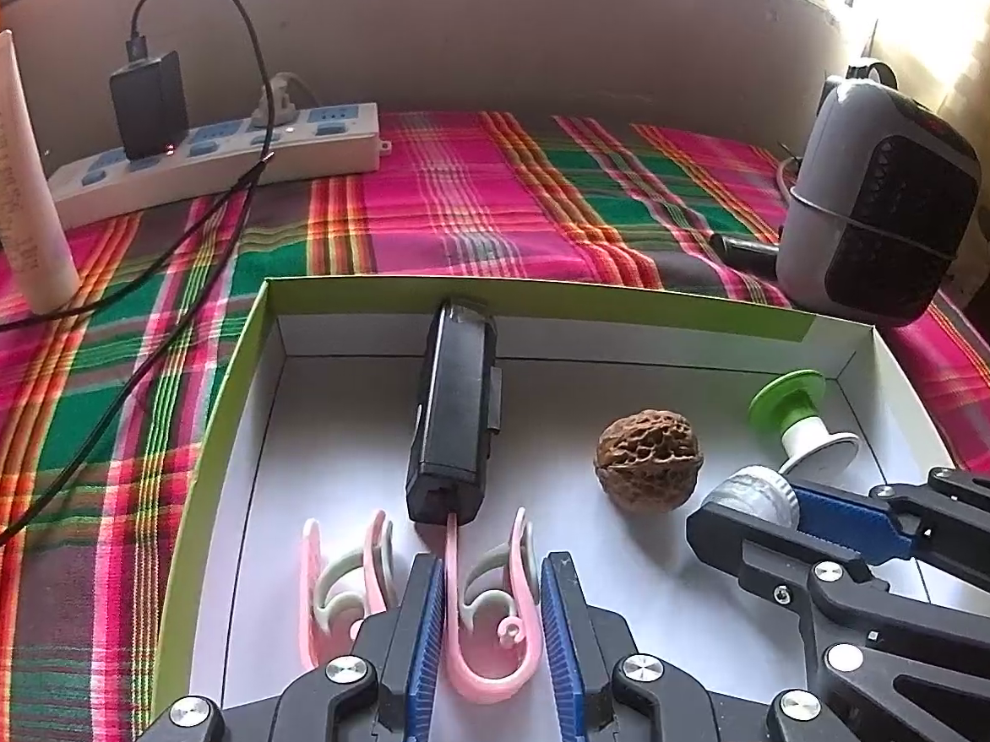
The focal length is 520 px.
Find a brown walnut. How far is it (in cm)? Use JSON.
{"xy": [648, 459], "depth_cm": 13.5}
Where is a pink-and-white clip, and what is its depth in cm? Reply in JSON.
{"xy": [492, 630], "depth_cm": 11.6}
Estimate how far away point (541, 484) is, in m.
0.154
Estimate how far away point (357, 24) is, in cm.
32.3
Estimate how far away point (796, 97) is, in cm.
44.1
